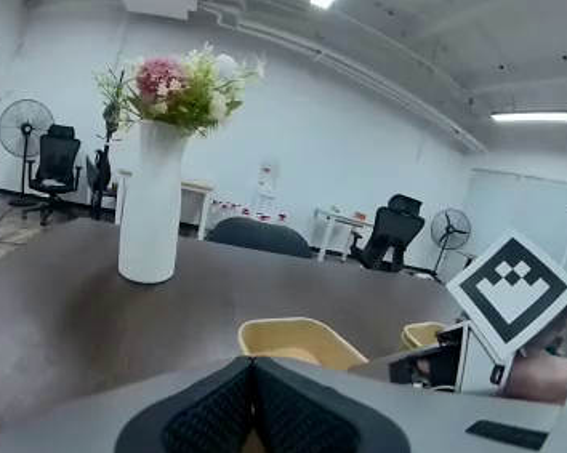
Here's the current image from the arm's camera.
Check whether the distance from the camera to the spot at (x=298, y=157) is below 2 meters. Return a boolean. False
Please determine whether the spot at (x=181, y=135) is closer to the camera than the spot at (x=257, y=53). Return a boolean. True
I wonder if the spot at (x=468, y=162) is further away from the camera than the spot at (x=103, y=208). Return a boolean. True
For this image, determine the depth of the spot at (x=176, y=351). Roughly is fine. Looks like 0.2 meters.
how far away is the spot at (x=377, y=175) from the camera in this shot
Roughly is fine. Maybe 3.7 meters.
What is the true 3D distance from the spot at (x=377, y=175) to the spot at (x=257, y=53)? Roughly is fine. It's about 2.5 meters.
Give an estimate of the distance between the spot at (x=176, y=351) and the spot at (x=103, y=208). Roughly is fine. 3.4 meters or so.
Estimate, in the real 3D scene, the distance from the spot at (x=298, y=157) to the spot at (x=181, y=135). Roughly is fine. Straight line: 3.1 meters.
